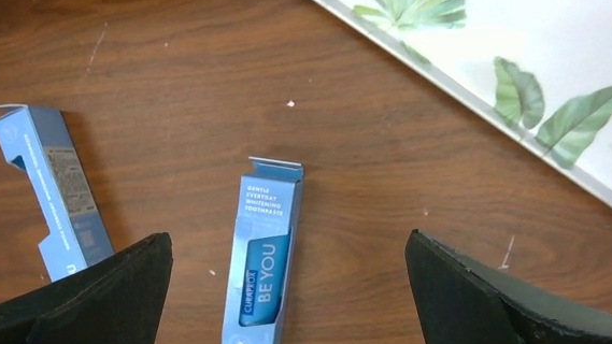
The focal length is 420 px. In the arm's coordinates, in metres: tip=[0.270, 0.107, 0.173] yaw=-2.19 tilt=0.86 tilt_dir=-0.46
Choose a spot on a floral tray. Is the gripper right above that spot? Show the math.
Floral tray: pixel (509, 14)
Spot straight below the gripper: (330, 209)
Gap right in the image ≈ 0.114 m
Gap up in the image ≈ 0.126 m
Image right, in the arm's axes = (cos(yaw), sin(yaw)) = (cos(-2.19), sin(-2.19)) = (-0.580, -0.814)
Image up, in the arm's axes = (-sin(yaw), cos(yaw)) = (0.814, -0.580)
Move = gap right × image right + gap up × image up = 0.114 × (-0.580, -0.814) + 0.126 × (0.814, -0.580) = (0.036, -0.166) m
Target = tip + move = (0.270, 0.107) + (0.036, -0.166) = (0.306, -0.059) m
Distance to move = √(0.036² + (-0.166)²) = 0.170 m
Lined up (within 0.02 m)? 0.170 ≥ 0.02, so no
